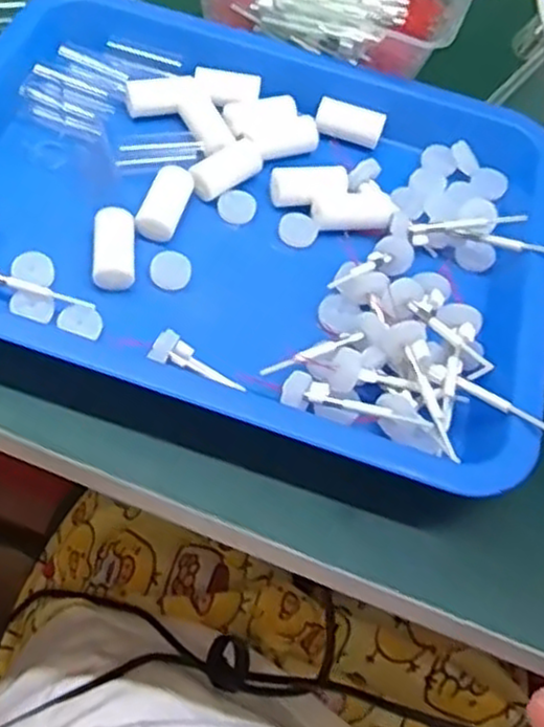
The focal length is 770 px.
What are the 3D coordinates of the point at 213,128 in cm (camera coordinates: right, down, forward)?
(-3.4, -13.6, 44.5)

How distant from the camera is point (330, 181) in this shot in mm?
436

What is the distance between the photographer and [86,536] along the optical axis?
1.890 ft

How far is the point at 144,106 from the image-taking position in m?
0.452

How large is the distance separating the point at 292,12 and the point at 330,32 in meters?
0.027

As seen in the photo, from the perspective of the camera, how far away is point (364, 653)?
546 millimetres

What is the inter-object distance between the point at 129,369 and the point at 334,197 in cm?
16.0

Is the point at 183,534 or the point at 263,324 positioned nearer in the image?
the point at 263,324

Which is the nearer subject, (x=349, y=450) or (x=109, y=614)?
(x=349, y=450)

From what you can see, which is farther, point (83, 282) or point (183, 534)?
point (183, 534)

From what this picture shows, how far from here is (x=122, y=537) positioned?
55.8 centimetres

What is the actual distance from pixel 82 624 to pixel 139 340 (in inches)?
9.80

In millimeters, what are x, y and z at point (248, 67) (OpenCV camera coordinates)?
(-15, -181, 472)

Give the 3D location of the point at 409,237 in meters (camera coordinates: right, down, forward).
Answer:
(0.073, -0.068, 0.425)

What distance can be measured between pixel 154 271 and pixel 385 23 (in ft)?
0.714

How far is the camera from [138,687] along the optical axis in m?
0.462

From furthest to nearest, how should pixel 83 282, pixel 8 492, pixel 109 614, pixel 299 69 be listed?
1. pixel 8 492
2. pixel 109 614
3. pixel 299 69
4. pixel 83 282

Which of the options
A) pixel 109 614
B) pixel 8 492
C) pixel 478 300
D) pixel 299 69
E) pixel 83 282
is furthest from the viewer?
pixel 8 492

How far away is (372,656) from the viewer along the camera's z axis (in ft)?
1.787

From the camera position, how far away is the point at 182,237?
1.352ft

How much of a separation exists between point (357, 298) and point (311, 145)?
0.117 meters

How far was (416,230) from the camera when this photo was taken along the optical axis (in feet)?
1.400

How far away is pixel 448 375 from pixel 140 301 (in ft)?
0.501
